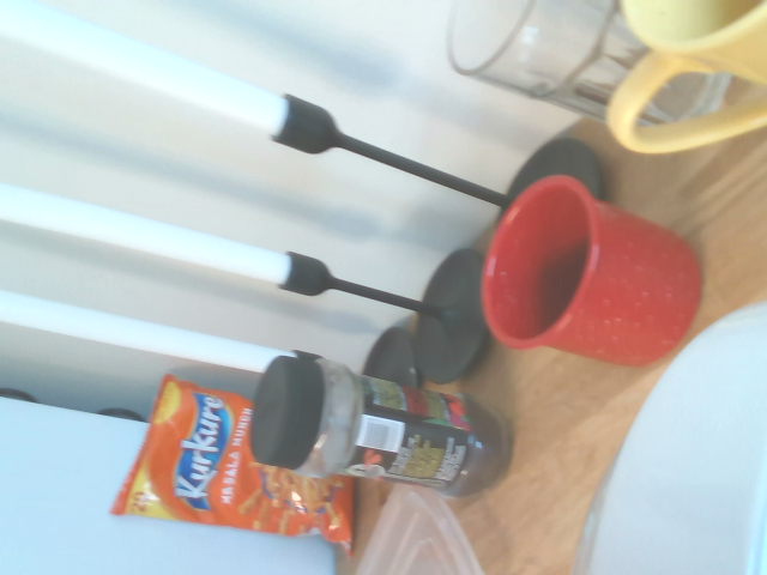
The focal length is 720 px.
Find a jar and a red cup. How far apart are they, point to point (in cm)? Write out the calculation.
Jar: pixel (384, 433), depth ≈ 41.1 cm
Red cup: pixel (587, 276), depth ≈ 31.5 cm
Gap in the image plane ≈ 12.5 cm
Depth gap = 41.1 - 31.5 = 9.6 cm
Straight-line distance = √(gap in the image plane² + depth gap²) = √(12.5² + 9.6²) = 15.8 cm
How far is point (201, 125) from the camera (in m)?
0.475
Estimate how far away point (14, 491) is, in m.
0.596
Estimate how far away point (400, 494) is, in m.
0.546
